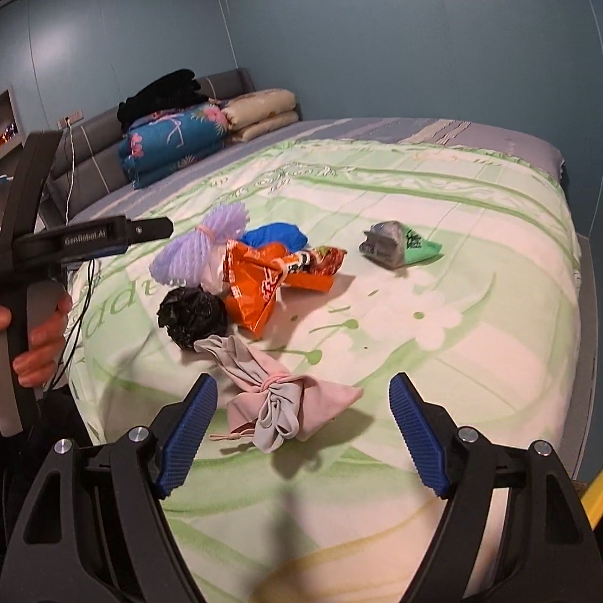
Prompt: the grey-green packet, width
Measure in cm. No need to be exact.
Response: 7 cm

Prompt: The orange snack wrapper — depth? Measure in cm. No need to be exact.
Response: 24 cm

Prompt: I'm trying to tell which is farther from the camera, the grey-green packet or the black plastic bag.
Response: the grey-green packet

